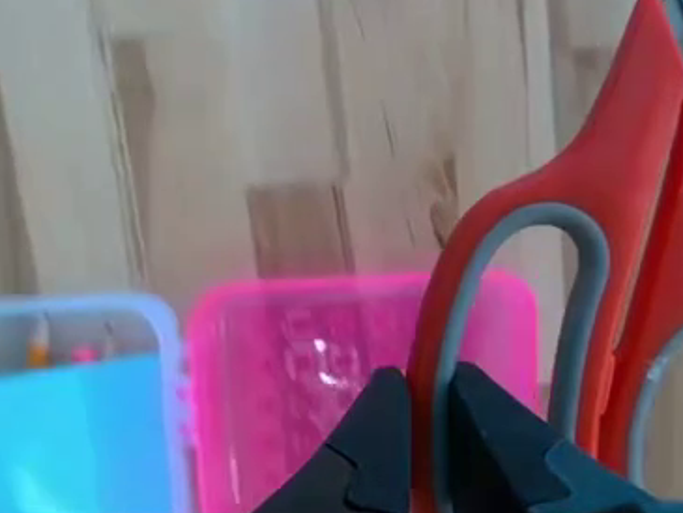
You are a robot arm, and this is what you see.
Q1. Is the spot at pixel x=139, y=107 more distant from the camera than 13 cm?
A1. Yes.

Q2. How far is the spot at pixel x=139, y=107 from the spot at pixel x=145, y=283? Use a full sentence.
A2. The spot at pixel x=139, y=107 and the spot at pixel x=145, y=283 sit about 6.9 cm from each other.

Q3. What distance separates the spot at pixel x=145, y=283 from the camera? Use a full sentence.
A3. The camera is separated from the spot at pixel x=145, y=283 by 24.7 cm.

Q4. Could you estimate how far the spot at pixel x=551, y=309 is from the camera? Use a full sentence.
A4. The distance from the camera to the spot at pixel x=551, y=309 is 26.0 cm.

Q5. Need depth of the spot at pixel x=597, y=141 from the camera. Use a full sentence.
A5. The range from the camera to the spot at pixel x=597, y=141 is 9.6 cm.

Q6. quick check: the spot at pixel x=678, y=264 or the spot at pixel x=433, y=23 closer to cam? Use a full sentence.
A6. Of the spot at pixel x=678, y=264 and the spot at pixel x=433, y=23, nearest the camera position is the spot at pixel x=678, y=264.

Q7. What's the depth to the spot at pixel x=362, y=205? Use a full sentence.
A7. In this image, the depth of the spot at pixel x=362, y=205 is roughly 25.1 cm.

